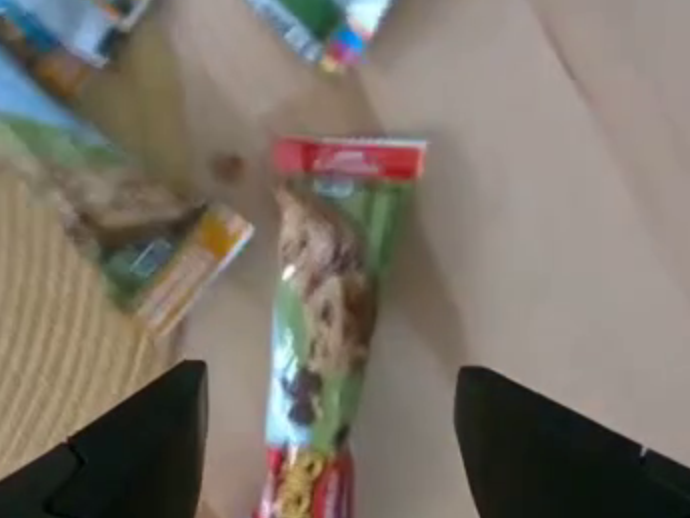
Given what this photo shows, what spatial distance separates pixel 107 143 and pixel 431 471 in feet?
0.470

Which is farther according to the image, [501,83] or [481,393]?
[501,83]

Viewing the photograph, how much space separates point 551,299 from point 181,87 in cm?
12.9

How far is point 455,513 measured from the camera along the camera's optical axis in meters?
0.212

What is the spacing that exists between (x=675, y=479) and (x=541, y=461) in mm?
15

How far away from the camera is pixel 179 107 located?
189 mm

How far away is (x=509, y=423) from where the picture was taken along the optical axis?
0.088 m

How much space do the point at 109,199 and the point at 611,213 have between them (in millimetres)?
150

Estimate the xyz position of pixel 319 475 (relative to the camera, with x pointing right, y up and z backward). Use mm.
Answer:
(-8, -64, -190)

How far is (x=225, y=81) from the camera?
0.623 feet

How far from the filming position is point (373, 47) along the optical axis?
0.192m

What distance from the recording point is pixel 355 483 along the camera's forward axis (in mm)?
208

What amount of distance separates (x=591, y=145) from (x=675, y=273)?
0.048m

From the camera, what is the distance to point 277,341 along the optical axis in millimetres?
191

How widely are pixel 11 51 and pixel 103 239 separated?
5.8cm

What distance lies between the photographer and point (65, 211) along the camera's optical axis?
0.176 metres

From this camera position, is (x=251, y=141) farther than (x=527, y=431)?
Yes

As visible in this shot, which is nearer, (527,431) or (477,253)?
(527,431)

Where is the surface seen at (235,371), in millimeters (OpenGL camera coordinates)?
(-35, -35, -200)

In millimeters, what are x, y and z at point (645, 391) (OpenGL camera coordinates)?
(94, -42, -211)

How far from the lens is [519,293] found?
20.4 centimetres
